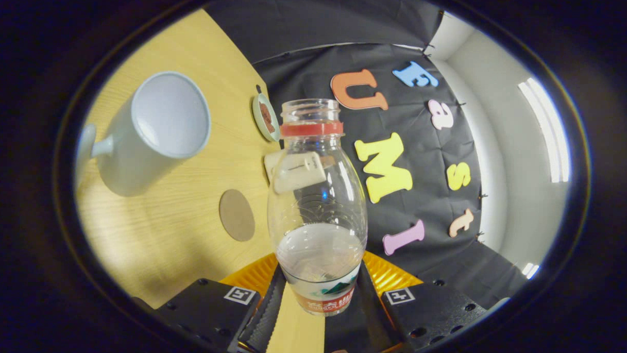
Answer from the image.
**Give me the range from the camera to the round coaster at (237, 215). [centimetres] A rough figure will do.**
About 28 cm

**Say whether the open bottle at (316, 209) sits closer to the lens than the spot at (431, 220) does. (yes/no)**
Yes

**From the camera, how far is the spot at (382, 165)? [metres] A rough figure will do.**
About 0.82 m

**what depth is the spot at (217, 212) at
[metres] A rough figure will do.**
About 0.23 m

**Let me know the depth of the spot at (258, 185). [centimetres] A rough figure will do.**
About 39 cm

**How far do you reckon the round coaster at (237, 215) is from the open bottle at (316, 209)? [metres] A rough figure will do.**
About 0.25 m

